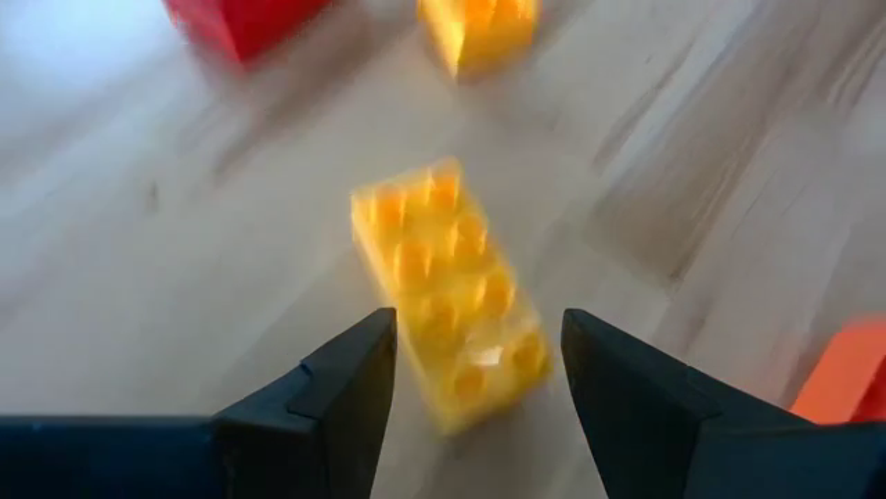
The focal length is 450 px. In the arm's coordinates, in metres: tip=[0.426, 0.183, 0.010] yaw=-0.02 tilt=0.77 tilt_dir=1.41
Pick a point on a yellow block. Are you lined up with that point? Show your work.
Yellow block: pixel (446, 283)
Going straight down, the gripper lands at: (485, 334)
Gap right in the picture ≈ -0.010 m
Gap up in the picture ≈ 0.014 m
Picture right, in the arm's axes = (cos(yaw), sin(yaw)) = (cos(-0.02), sin(-0.02)) = (1.000, -0.020)
Picture up, in the arm's axes = (-sin(yaw), cos(yaw)) = (0.020, 1.000)
Move = gap right × picture right + gap up × picture up = -0.010 × (1.000, -0.020) + 0.014 × (0.020, 1.000) = (-0.010, 0.014) m
Goal = tip + move = (0.426, 0.183) + (-0.010, 0.014) = (0.416, 0.197) m
Distance to move = √((-0.010)² + 0.014²) = 0.017 m
Lined up (within 0.02 m)? 0.017 < 0.02, so yes
